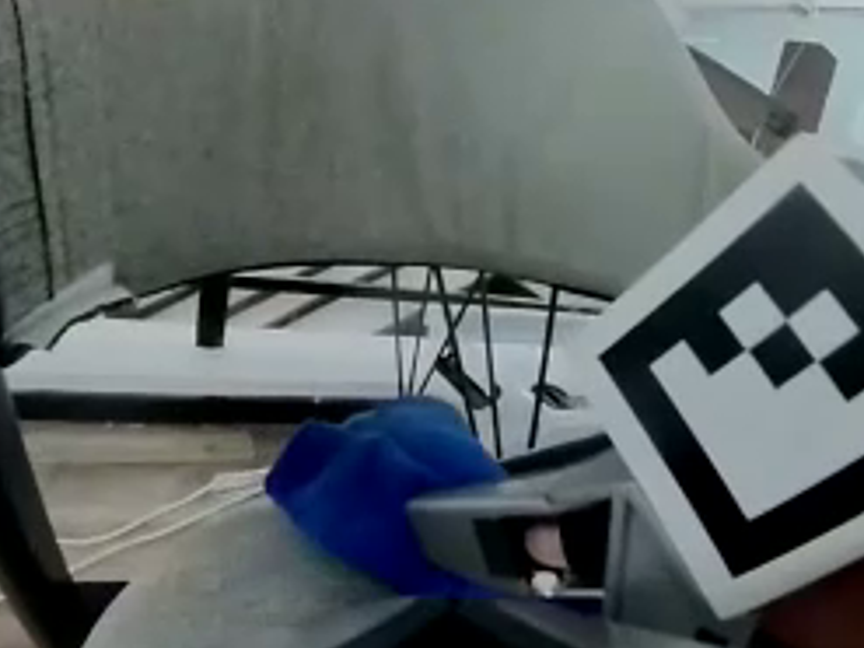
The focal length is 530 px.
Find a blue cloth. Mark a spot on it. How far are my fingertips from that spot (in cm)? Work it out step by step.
Where the fingertips would meet: pixel (474, 589), depth ≈ 11.0 cm
Blue cloth: pixel (344, 481), depth ≈ 21.2 cm
Ahead = object depth − fingertip depth = 21.2 − 11.0 = 10.2 cm
Right of the fingertips ≈ -4.6 cm
Down from the fingertips ≈ 0.2 cm
Distance = √(ahead² + right² + down²) = √(10.2² + (-4.6)² + 0.2²) = 11.2 cm
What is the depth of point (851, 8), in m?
2.606
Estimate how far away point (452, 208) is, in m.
0.328
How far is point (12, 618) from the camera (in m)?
0.495
